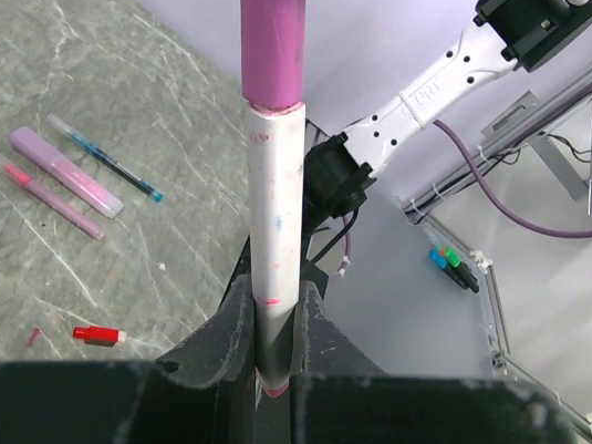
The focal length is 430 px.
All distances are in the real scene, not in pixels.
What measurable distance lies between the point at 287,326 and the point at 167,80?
0.613 m

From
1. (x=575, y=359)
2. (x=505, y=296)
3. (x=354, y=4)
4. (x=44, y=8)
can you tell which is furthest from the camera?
(x=575, y=359)

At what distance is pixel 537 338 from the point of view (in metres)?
1.200

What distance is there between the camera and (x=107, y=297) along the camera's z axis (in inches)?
15.35

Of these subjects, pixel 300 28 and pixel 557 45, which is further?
pixel 557 45

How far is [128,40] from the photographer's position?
0.633 m

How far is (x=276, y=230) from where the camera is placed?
9.5cm

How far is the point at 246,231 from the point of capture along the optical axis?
55.4 centimetres

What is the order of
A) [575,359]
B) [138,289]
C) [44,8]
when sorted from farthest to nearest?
[575,359]
[44,8]
[138,289]

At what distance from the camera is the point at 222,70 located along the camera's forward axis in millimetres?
753

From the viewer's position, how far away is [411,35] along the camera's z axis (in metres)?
0.715

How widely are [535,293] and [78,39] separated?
1.135 metres

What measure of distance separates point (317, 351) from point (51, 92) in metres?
0.517

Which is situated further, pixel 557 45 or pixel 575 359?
pixel 575 359

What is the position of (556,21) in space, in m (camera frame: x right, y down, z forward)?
(0.250, -0.192, 0.416)

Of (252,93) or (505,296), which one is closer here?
(252,93)

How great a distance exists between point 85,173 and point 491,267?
877 millimetres

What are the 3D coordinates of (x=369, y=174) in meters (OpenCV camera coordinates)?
(0.085, -0.055, 0.504)

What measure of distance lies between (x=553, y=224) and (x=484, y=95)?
0.403 m

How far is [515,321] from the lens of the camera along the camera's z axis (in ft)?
3.841

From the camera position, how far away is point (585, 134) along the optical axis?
74.4cm

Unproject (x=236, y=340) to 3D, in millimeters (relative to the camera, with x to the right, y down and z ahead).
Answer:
(-12, 24, 89)

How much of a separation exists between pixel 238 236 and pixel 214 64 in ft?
1.176
